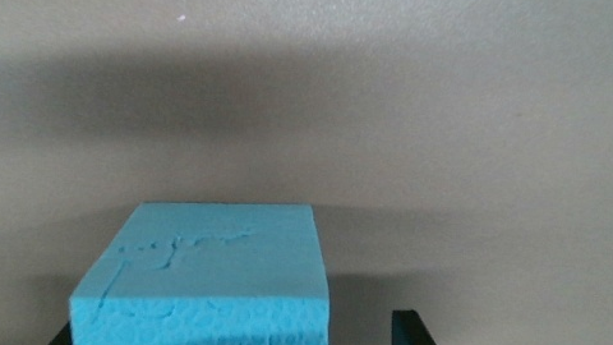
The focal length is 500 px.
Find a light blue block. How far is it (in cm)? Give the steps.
Position in the image: (198, 316)
Edge pixels: (72, 323), (327, 323)
Size in the image = 327 - 72 = 255 px
True size ~ 5.4 cm
Distance from the camera = focal length * true size / size in the image = 500 * 5.4 / 255 = 10.6 cm
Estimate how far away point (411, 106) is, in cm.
16.0
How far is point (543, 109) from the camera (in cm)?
16.0
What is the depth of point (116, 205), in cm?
16.6
